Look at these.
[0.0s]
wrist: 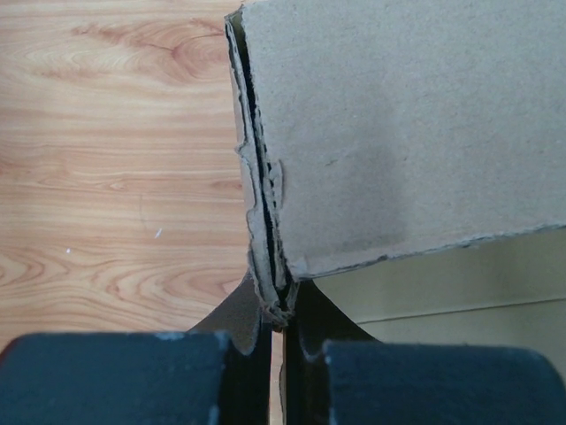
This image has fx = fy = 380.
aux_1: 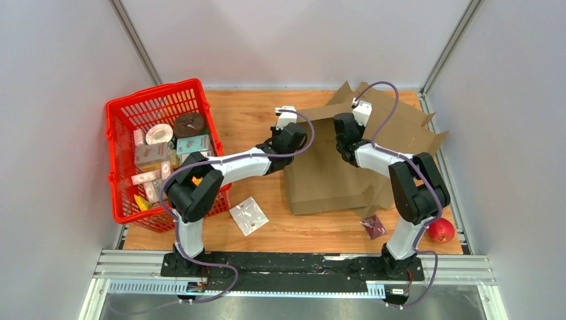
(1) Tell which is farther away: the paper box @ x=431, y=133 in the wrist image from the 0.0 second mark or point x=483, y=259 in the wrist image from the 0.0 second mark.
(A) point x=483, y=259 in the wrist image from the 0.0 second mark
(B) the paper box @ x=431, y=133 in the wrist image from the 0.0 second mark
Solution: A
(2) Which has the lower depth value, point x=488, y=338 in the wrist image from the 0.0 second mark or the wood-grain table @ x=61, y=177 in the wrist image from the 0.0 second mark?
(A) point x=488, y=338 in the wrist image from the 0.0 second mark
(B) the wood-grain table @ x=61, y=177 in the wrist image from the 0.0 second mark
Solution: A
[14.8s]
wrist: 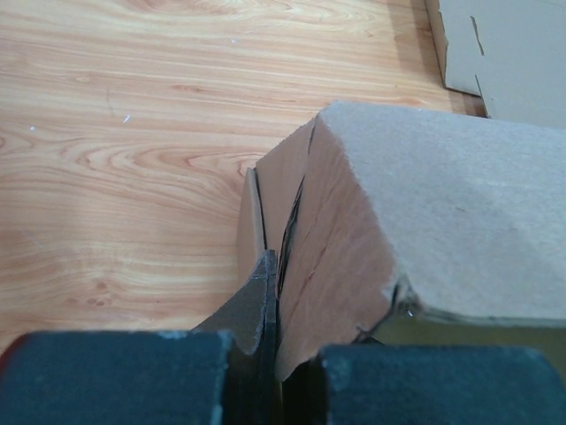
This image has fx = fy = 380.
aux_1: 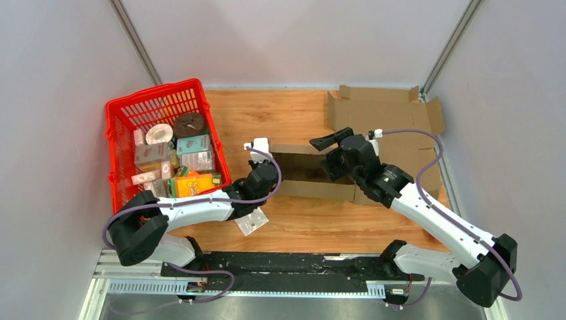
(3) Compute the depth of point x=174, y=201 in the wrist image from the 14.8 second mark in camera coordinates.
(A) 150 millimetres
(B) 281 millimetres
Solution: B
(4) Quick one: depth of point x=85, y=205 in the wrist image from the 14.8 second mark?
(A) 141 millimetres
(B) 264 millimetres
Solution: B
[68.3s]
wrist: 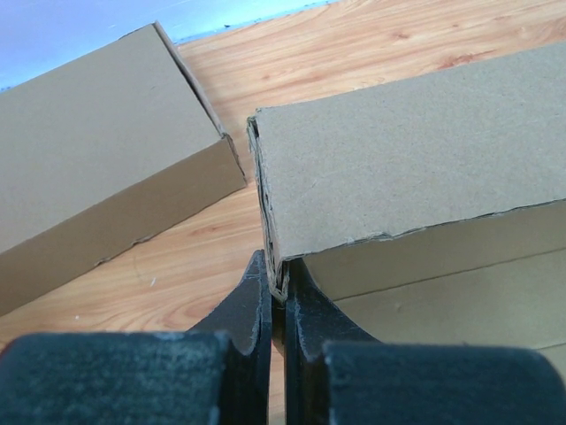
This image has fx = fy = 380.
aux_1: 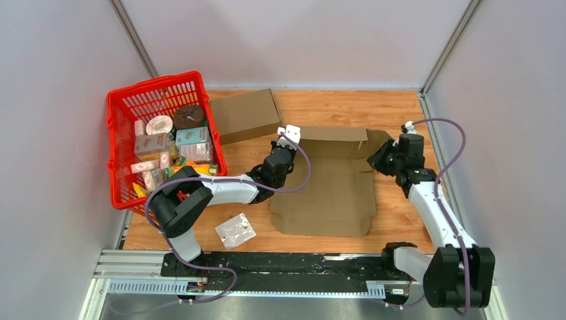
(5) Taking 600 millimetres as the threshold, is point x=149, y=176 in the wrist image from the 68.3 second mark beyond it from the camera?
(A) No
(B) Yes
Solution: A
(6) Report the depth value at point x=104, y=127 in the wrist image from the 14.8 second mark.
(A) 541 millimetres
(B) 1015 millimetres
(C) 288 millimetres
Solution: C
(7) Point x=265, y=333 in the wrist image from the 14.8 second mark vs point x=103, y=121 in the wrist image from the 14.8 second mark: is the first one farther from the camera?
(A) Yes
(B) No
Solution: B
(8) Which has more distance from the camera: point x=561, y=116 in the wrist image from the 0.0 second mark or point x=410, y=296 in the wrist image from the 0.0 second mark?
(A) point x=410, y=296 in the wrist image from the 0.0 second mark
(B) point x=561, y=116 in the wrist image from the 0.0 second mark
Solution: A
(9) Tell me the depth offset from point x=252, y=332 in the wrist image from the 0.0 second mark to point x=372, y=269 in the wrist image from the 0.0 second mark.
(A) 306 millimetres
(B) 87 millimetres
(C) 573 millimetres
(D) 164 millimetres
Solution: D
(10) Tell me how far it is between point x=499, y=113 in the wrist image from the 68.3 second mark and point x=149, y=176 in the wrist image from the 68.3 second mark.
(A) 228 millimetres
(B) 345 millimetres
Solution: A
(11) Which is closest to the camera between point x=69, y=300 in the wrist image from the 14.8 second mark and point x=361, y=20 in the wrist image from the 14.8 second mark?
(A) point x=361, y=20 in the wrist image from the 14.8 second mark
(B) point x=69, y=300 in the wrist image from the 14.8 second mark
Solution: B
